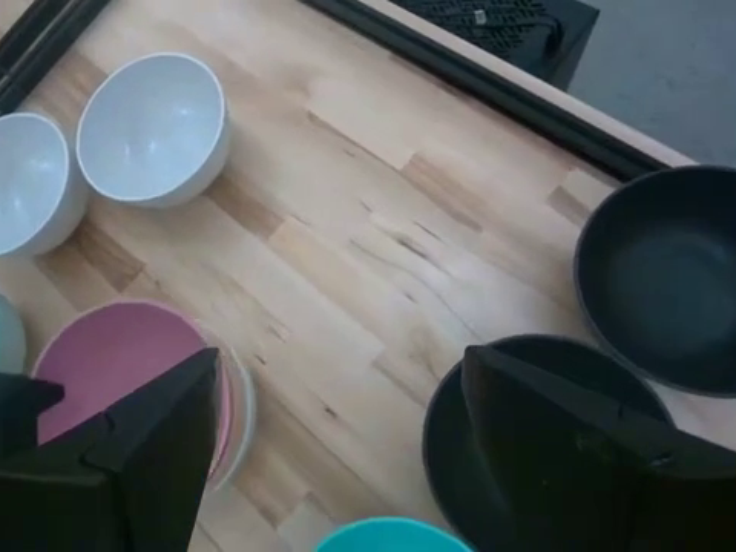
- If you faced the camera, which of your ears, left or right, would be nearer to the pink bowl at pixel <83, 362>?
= right
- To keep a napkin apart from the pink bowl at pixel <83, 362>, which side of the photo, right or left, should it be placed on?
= right
